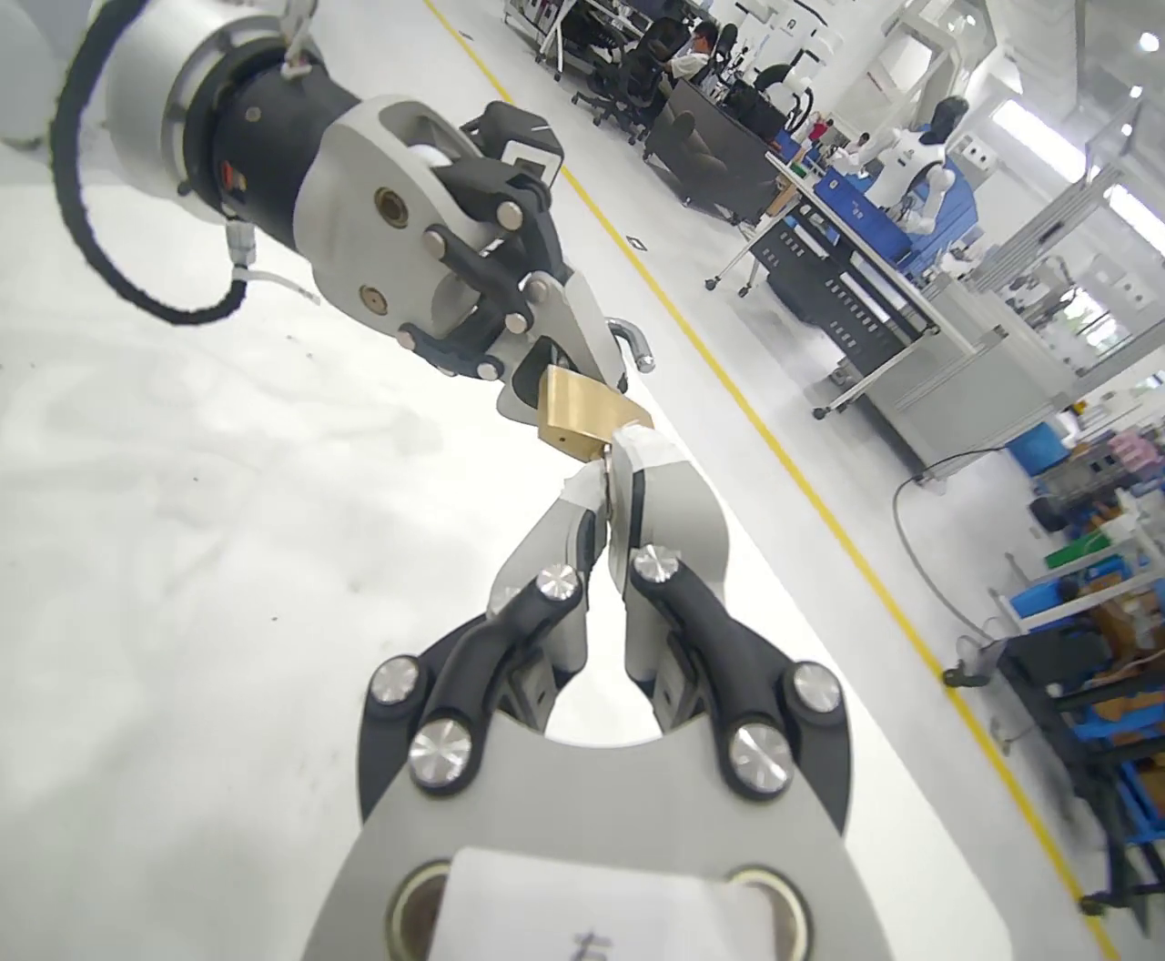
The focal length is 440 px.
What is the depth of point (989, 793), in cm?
143.4
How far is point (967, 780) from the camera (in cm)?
142.7
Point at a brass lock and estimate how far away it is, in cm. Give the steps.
Location: (582, 421)
Endpoints: (571, 456), (606, 386)
Size in pixels = √((606 - 571)² + (456 - 386)²) = 78 px
Real size ≈ 2.9 cm
Distance = focal length × real size / size in pixels = 440 × 2.9 / 78 = 16.4 cm
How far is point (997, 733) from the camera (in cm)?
164.5
